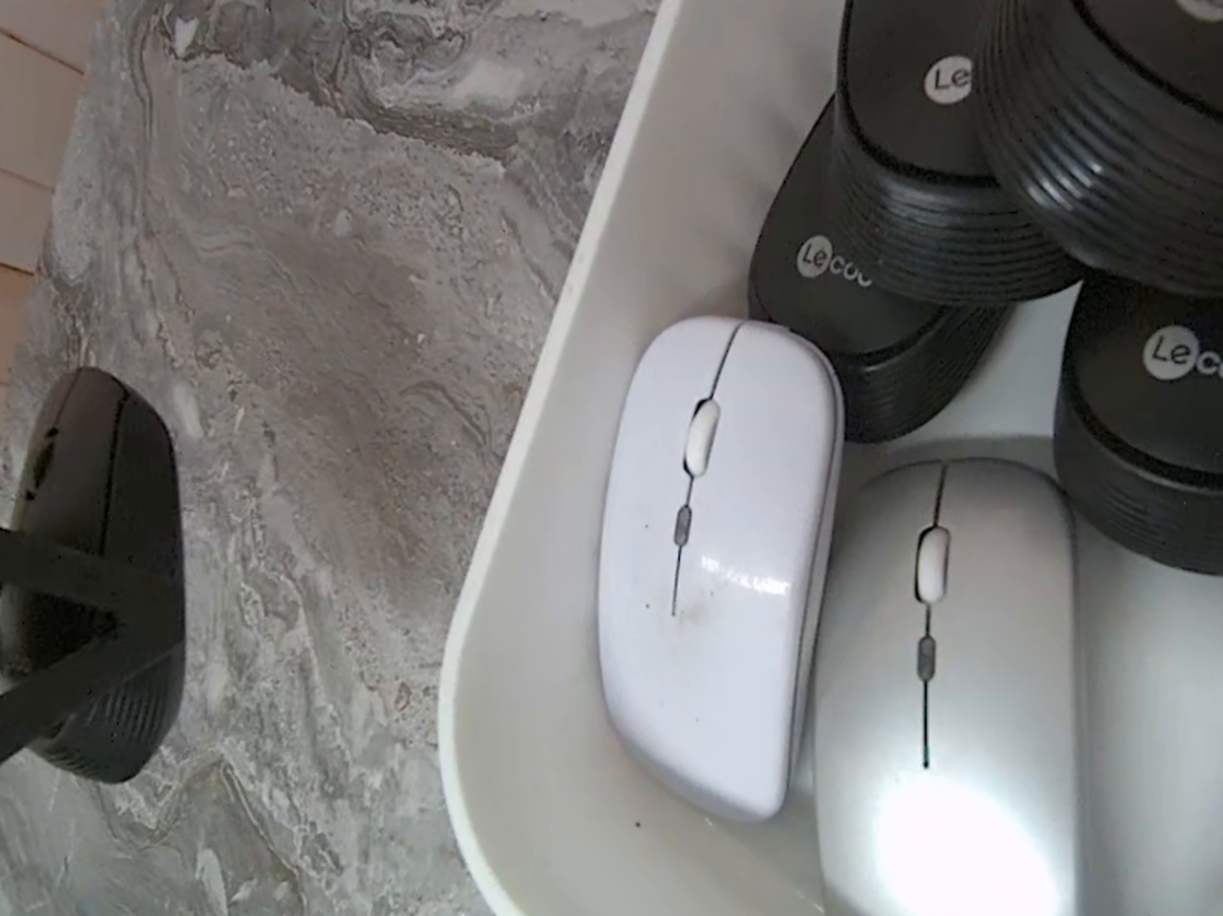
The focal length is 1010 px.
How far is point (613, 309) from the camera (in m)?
0.231
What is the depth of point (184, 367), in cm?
44.0
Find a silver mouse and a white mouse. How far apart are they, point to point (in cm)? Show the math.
Silver mouse: pixel (948, 802), depth: about 20.3 cm
White mouse: pixel (728, 445), depth: about 21.9 cm
Offset across the image: about 8.1 cm
Depth offset = 21.9 - 20.3 = 1.6 cm
Total distance = sqrt(offset across the image^2 + depth offset^2) = sqrt(8.1^2 + 1.6^2) = 8.3 cm
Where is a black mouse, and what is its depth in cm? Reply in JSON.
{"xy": [1169, 62], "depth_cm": 14.6}
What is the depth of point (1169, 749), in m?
0.202
